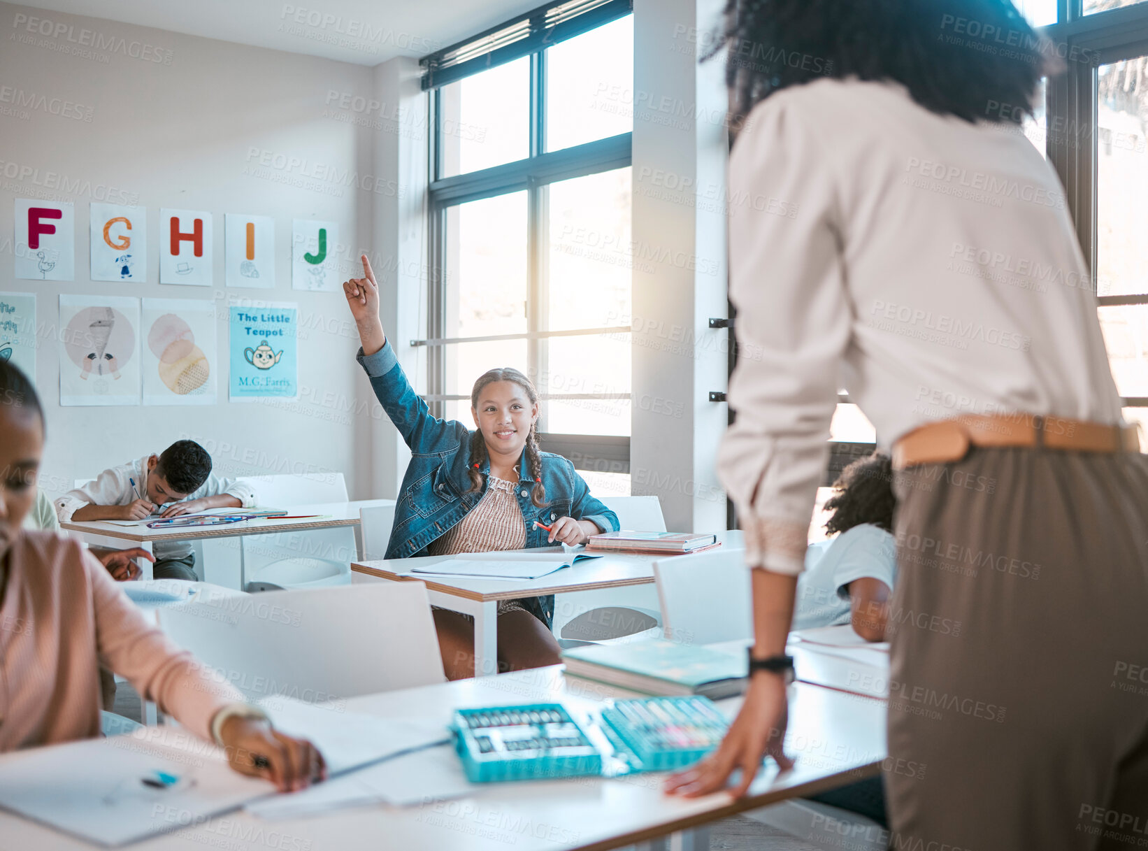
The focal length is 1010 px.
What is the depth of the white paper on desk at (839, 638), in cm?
189.9
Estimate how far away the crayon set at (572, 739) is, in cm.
117.0
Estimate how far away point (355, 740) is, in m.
1.233
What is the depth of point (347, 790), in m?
1.073
